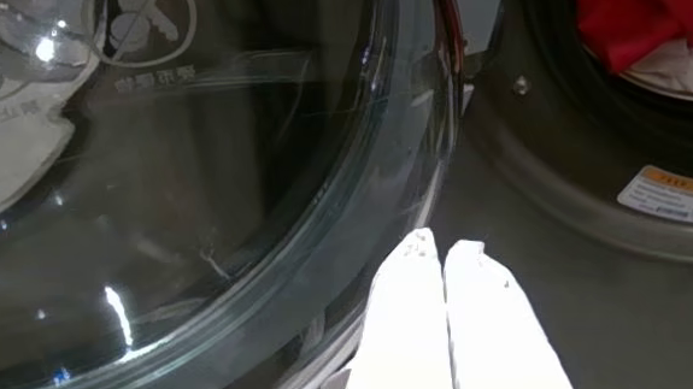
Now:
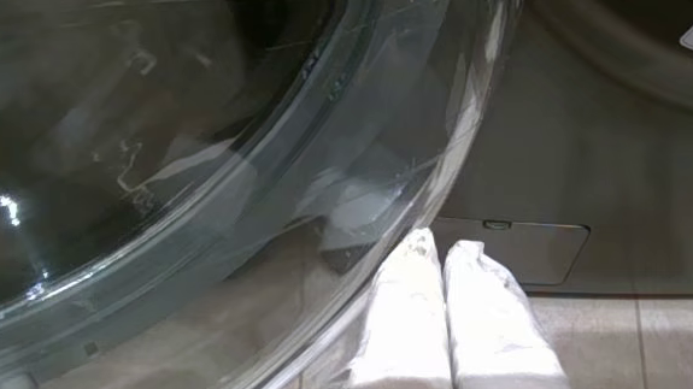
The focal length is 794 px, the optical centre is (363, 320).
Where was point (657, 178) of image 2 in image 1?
[614, 316]
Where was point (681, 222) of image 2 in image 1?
[641, 357]
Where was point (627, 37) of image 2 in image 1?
[575, 196]
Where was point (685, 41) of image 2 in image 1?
[621, 199]
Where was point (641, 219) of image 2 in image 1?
[606, 355]
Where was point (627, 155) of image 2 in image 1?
[586, 295]
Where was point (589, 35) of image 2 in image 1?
[544, 193]
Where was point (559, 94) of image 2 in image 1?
[524, 241]
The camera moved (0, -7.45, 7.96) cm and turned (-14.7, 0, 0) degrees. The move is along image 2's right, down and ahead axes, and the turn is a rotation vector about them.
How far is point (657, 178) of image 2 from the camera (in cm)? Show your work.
In image 1: (614, 316)
Lens distortion: small
Without the rotation = (614, 316) rotated by (14.7, 0, 0) degrees = (623, 107)
Shift in y = 107 - 178 = -71 px
Pixels from centre = 107 - 320 = -213 px
Depth = (focal length * move down - pixels from centre * move ahead) / shift = (794 * (-7.45) - (-213) * 7.96) / (-71) = (-5915.3 - (-1695.48)) / (-71) = -4219.82 / (-71) = 59.4 cm
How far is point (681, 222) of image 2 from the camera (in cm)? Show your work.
In image 1: (641, 357)
Lens distortion: small
Without the rotation = (641, 357) rotated by (14.7, 0, 0) degrees = (647, 151)
Shift in y = 151 - 222 = -71 px
Pixels from centre = 151 - 320 = -169 px
Depth = (focal length * move down - pixels from centre * move ahead) / shift = (794 * (-7.45) - (-169) * 7.96) / (-71) = (-5915.3 - (-1345.24)) / (-71) = -4570.06 / (-71) = 64.4 cm
